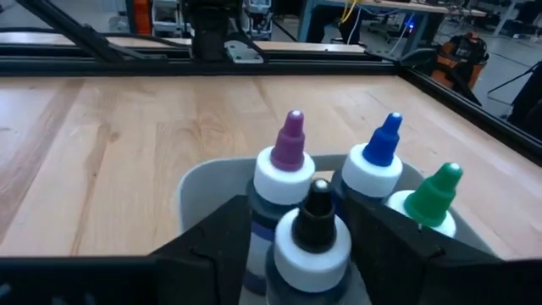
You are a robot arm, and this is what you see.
### What planar move lines the claw up with the blue-tipped bottle at (380, 161), no forward motion in millimeters?
right by 41 mm and up by 6 mm

### whats the distance to the black-tipped bottle at (318, 222) from the gripper fingers
[millimeters]
around 26 mm

### What do the fingertips have to move, sideways, up/down and forward/back, to reach the purple-tipped bottle at (288, 159) in millimeters?
left by 4 mm, up by 12 mm and forward by 13 mm

### fingertips to the blue-tipped bottle at (380, 161), forward component along the gripper's pointing direction only in millimeters?
around 26 mm

### How far do the arm's fingertips sit from the green-tipped bottle at (432, 202) in millimeters?
around 50 mm

### How far laterally do the gripper fingers have to travel to be aligned with the grey tray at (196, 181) in millimeters?
left by 49 mm

### How far must you still advance to be level with the grey tray in millimeters?
around 31 mm

